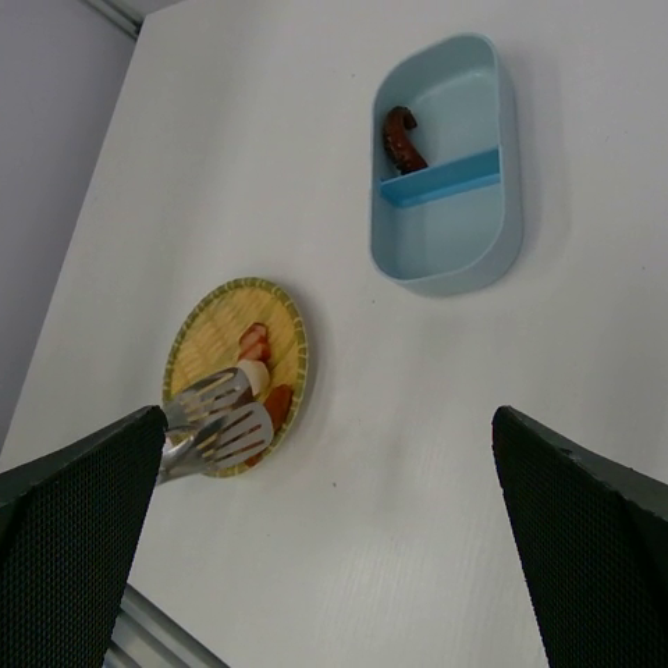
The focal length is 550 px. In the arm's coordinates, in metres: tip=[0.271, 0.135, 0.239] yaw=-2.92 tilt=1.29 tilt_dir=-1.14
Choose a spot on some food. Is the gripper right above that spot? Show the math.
Food: at (401, 152)
Spot straight below the gripper: (551, 479)
Gap right in the picture ≈ -0.072 m
Gap up in the picture ≈ 0.246 m
Picture right, in the arm's axes = (cos(yaw), sin(yaw)) = (cos(-2.92), sin(-2.92)) = (-0.976, -0.220)
Picture up, in the arm's axes = (-sin(yaw), cos(yaw)) = (0.220, -0.976)
Move = gap right * picture right + gap up * picture up = -0.072 * (-0.976, -0.220) + 0.246 * (0.220, -0.976) = (0.124, -0.224) m
Goal = tip + move = (0.271, 0.135) + (0.124, -0.224) = (0.395, -0.089) m
Distance to move = sqrt(0.124^2 + (-0.224)^2) = 0.256 m
Lined up (within 0.02 m)? 0.256 >= 0.02, so no
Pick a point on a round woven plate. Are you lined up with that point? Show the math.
Round woven plate: at (206, 341)
Spot straight below the gripper: (551, 479)
Gap right in the picture ≈ -0.301 m
Gap up in the picture ≈ 0.145 m
Picture right, in the arm's axes = (cos(yaw), sin(yaw)) = (cos(-2.92), sin(-2.92)) = (-0.976, -0.220)
Picture up, in the arm's axes = (-sin(yaw), cos(yaw)) = (0.220, -0.976)
Move = gap right * picture right + gap up * picture up = -0.301 * (-0.976, -0.220) + 0.145 * (0.220, -0.976) = (0.326, -0.075) m
Goal = tip + move = (0.271, 0.135) + (0.326, -0.075) = (0.597, 0.060) m
Distance to move = sqrt(0.326^2 + (-0.075)^2) = 0.335 m
Lined up (within 0.02 m)? 0.335 >= 0.02, so no
